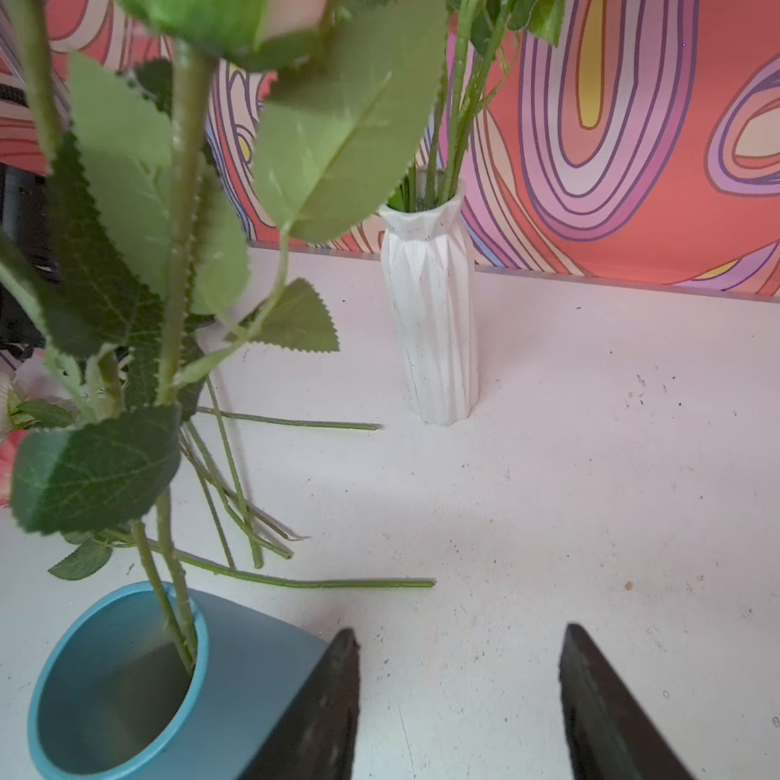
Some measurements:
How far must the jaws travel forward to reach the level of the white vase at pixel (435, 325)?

0.323 metres from the fingertips.

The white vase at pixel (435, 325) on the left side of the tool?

Yes.

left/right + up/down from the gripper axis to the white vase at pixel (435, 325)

Move 0.023 metres to the left and 0.037 metres down.

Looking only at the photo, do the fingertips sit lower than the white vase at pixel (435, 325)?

Yes.

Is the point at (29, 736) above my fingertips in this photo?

No.

